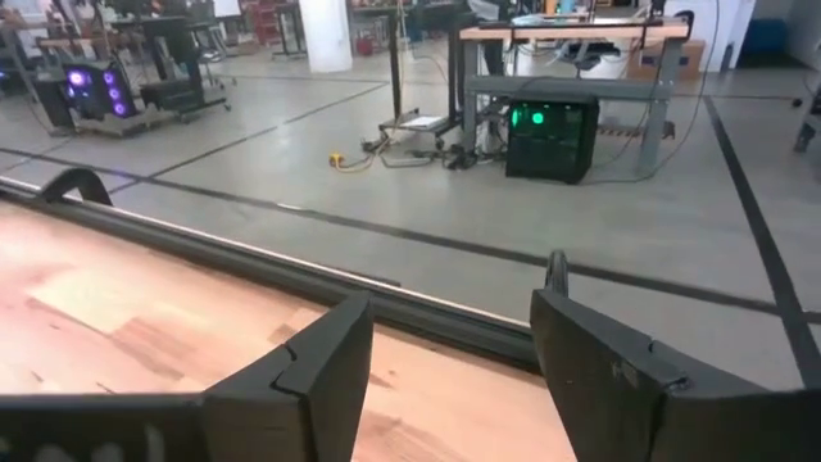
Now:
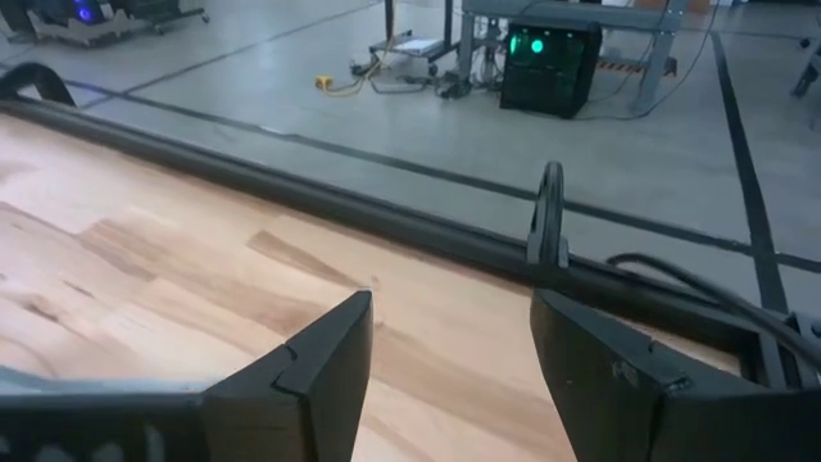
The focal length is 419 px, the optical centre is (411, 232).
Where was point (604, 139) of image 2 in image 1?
[612, 202]
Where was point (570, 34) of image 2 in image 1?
[568, 106]
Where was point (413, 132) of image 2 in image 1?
[423, 203]
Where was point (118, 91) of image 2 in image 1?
[145, 176]
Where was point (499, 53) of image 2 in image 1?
[502, 125]
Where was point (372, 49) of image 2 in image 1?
[382, 127]
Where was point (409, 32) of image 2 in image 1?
[416, 110]
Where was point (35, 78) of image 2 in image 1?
[79, 182]
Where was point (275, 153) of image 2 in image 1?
[290, 228]
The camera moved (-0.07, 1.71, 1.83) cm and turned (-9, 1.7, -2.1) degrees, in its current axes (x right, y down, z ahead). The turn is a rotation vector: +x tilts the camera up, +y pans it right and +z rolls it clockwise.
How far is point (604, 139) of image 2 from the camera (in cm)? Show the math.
Match in image 1: (612, 202)
Lens distortion: small
Corrected for the turn = (612, 202) rotated by (9, -1.7, 2.1) degrees = (603, 143)
Shift in y = 143 − 139 = 4 px, too small to triangulate
Depth ≈ 222.8 cm
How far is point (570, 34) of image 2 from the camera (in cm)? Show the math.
Match in image 1: (568, 106)
Lens distortion: small
Corrected for the turn = (568, 106) rotated by (9, -1.7, 2.1) degrees = (569, 38)
Shift in y = 38 − 34 = 4 px, too small to triangulate
Depth ≈ 221.9 cm
